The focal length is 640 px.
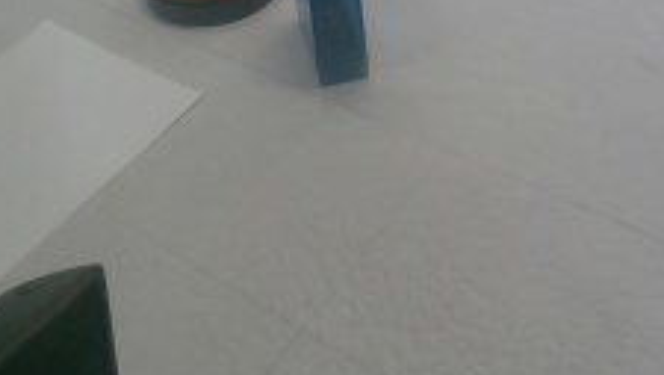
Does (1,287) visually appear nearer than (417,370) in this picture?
No

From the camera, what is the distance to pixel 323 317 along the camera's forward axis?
20.8cm

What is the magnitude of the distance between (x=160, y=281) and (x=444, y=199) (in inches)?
4.12

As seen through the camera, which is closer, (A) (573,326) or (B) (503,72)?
(A) (573,326)

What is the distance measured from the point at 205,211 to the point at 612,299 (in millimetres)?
146

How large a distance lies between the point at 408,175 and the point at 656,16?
0.473ft

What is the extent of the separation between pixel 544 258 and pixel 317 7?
12.6 centimetres

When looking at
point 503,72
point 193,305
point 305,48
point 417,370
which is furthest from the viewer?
point 305,48

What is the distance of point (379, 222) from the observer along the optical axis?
0.230m

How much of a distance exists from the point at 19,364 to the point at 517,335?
15.9cm

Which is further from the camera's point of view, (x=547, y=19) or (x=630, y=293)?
(x=547, y=19)

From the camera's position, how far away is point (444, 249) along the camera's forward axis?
21.9 centimetres

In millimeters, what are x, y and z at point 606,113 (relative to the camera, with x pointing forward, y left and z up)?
(251, -109, 29)

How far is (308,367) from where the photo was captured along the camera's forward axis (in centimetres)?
19.7

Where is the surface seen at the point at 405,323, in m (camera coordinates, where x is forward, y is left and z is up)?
(0.203, -0.024, -0.044)

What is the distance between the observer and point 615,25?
285 mm

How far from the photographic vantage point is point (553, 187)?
0.757 feet

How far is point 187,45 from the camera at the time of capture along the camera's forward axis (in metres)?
0.307

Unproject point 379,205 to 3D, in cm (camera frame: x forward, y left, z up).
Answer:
(23.5, -1.8, -0.7)

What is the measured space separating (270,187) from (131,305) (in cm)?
6.6

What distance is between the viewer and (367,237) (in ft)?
0.743

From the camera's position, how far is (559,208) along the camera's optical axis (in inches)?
8.85

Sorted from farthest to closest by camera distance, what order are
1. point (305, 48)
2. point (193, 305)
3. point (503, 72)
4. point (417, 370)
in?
point (305, 48), point (503, 72), point (193, 305), point (417, 370)
